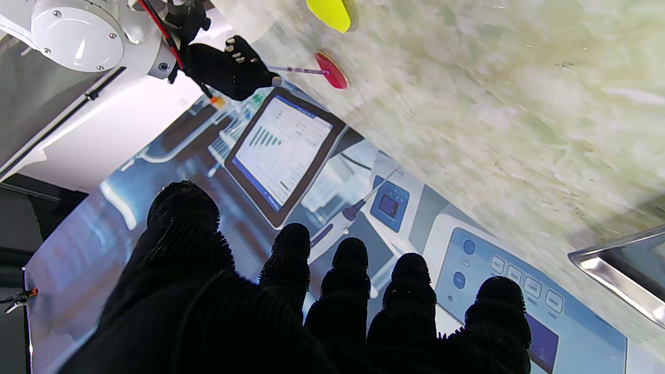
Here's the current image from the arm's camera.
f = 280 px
1. Of the two, the spot at (568,118) and the spot at (388,90), which is closest to the camera?
the spot at (568,118)
2. farther from camera: the spot at (68,263) or the spot at (441,200)?
the spot at (68,263)
3. depth from camera for the spot at (143,101)
Answer in centimeters. A rough figure will do.
146 cm
